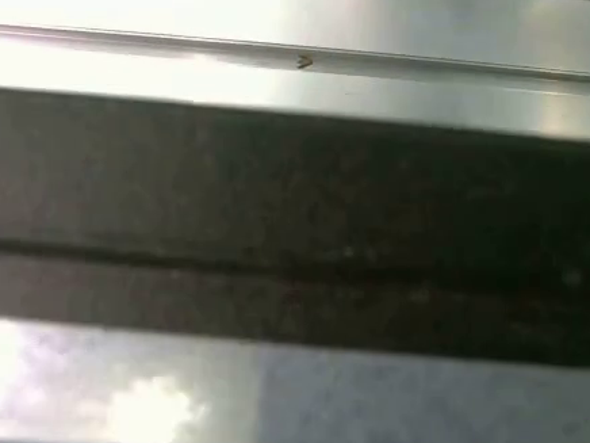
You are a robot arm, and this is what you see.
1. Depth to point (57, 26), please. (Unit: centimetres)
The camera's distance to point (57, 26) comes out to 22.0cm.
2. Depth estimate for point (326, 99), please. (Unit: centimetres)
In this image, the depth of point (326, 99) is roughly 21.2cm.
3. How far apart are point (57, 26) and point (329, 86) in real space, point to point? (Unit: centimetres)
Measured in 3D, the distance from point (57, 26) to point (329, 86) is 11.0cm.
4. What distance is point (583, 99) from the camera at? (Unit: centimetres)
Point (583, 99) is at a depth of 20.4cm.
